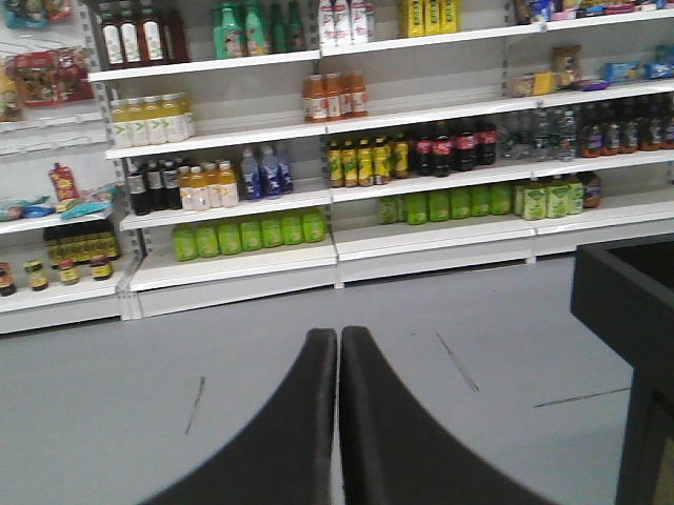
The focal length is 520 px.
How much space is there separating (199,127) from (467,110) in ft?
3.930

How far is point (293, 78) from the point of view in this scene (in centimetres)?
237.6

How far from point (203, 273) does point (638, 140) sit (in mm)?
2042

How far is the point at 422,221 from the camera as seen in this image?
2.523 meters

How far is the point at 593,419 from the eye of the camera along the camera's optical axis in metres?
1.429

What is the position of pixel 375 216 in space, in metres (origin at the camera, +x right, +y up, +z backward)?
(0.206, 0.106, -2.627)

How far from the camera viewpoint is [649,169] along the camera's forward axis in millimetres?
2709

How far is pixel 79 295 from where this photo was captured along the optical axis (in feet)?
7.195

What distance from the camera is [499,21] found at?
7.859 ft

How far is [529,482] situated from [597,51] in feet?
6.859

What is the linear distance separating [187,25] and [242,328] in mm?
1311

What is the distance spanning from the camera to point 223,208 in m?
2.219

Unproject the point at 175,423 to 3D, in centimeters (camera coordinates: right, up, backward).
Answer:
(-48.3, -56.6, -159.6)

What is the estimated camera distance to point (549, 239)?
236.8cm

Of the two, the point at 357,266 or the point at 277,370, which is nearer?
the point at 277,370

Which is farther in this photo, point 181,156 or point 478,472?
point 181,156

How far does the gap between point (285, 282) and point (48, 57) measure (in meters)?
1.384

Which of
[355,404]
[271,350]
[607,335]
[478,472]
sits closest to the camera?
[478,472]

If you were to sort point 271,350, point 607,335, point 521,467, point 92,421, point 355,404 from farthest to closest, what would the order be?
point 271,350 → point 92,421 → point 521,467 → point 607,335 → point 355,404

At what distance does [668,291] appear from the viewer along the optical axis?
55.3cm

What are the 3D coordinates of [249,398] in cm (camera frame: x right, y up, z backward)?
(-27.2, -51.4, -167.0)

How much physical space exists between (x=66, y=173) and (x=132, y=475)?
150.2 cm

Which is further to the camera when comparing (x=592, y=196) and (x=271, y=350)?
(x=592, y=196)
